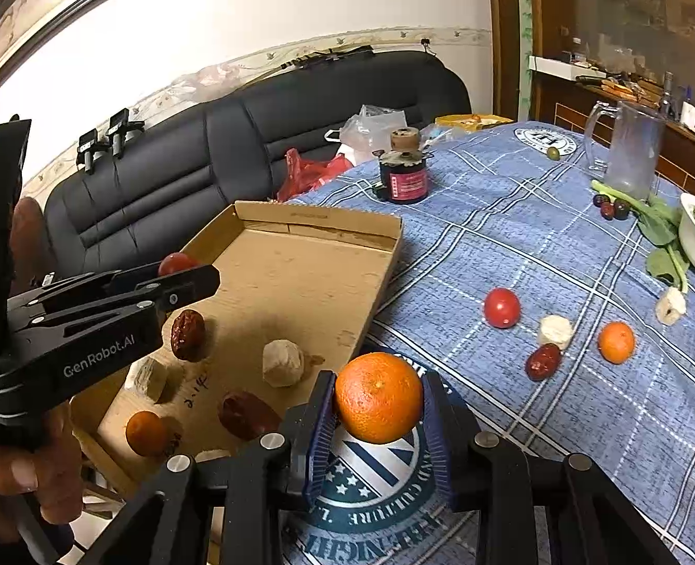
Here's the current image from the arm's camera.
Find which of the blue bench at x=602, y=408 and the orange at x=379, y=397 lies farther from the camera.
That's the blue bench.

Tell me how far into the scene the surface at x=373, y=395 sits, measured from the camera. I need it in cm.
Estimated at 9.9 cm.

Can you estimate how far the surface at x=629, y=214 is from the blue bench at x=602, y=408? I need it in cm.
That's roughly 30.6 cm.

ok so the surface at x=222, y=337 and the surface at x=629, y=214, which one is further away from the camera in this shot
The surface at x=629, y=214, it's more distant.

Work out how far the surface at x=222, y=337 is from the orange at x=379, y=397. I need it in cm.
Just about 19.4 cm.

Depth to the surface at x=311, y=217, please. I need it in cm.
I'd say 32.7 cm.

